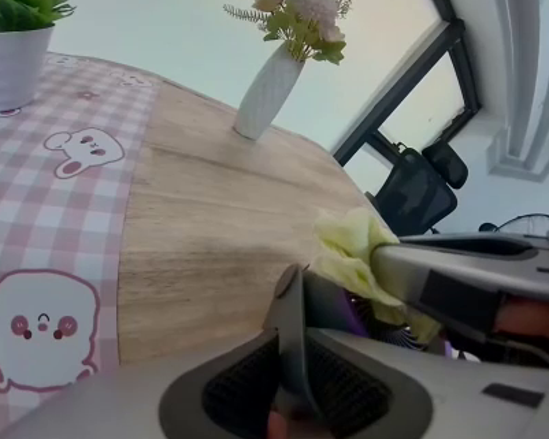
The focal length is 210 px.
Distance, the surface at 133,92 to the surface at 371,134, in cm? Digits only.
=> 125.3
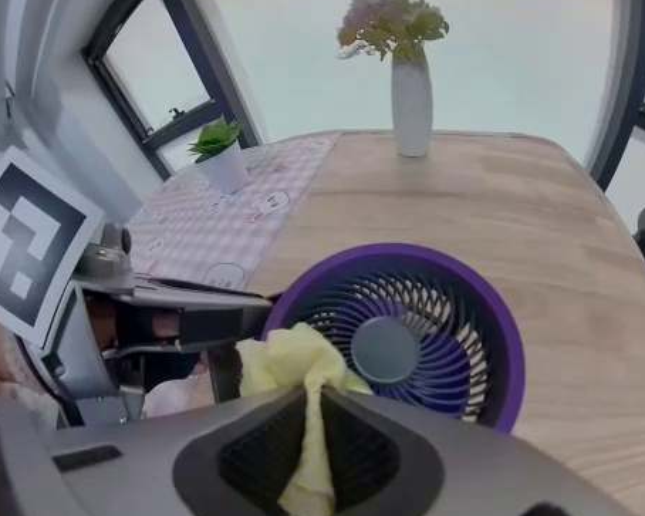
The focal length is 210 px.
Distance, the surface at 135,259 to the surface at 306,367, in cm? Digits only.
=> 56.7
